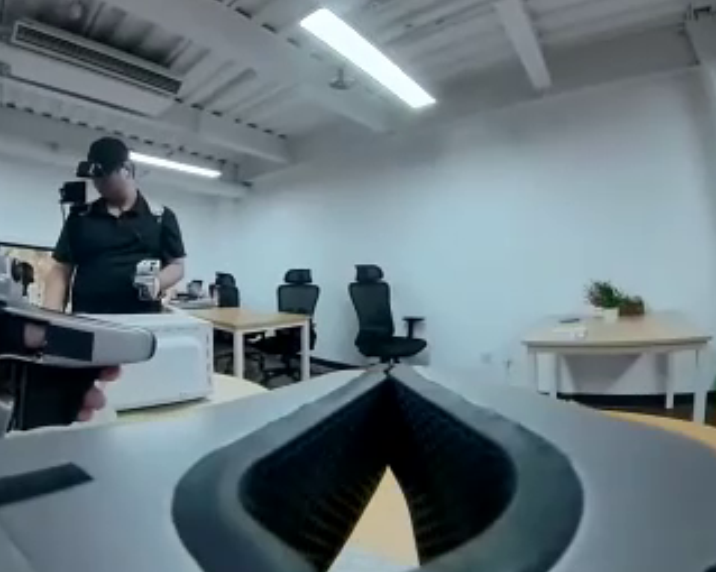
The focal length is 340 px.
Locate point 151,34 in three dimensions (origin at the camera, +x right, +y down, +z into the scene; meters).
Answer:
(-1.747, -1.911, 2.054)

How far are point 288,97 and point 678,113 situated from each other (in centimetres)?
370.3

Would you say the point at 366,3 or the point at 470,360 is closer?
the point at 366,3

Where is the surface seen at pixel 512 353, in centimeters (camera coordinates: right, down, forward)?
(131.8, 62.4, 282.1)

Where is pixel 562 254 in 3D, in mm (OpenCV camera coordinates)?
(1662, -198, 2499)

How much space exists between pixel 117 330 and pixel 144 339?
21 mm

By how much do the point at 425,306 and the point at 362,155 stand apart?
183.5 centimetres

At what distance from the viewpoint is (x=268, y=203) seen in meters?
4.789

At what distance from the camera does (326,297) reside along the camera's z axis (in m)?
4.145

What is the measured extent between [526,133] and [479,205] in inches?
30.90

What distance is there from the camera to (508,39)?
6.955ft

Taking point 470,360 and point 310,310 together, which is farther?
point 310,310

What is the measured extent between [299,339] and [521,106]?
3182mm

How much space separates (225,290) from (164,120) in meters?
1.992

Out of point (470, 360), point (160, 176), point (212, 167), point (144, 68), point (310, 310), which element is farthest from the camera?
point (212, 167)

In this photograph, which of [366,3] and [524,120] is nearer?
[366,3]

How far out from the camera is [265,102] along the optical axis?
3328mm

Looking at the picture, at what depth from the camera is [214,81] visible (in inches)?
112.08

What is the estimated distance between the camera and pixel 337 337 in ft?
13.327

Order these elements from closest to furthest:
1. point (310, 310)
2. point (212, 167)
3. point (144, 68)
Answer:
point (144, 68)
point (310, 310)
point (212, 167)

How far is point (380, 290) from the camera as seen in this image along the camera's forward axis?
3457 mm

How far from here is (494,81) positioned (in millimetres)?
2605

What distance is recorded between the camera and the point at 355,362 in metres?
3.905
